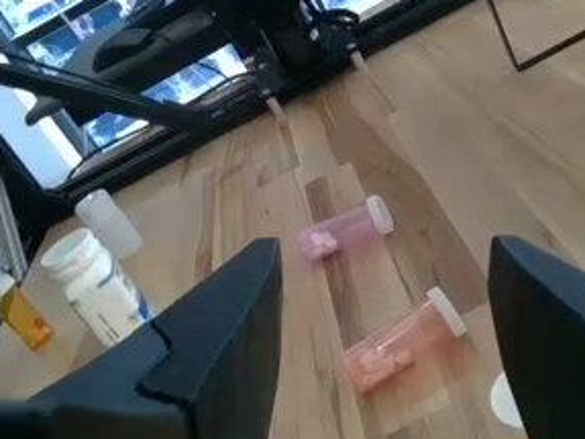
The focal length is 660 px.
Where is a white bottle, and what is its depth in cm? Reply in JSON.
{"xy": [100, 213], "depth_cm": 58.8}
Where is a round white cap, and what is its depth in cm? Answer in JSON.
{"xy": [1, 284], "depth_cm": 52.2}
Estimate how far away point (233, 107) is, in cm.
75.1
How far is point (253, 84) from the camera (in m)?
0.78
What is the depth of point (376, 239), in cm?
43.9
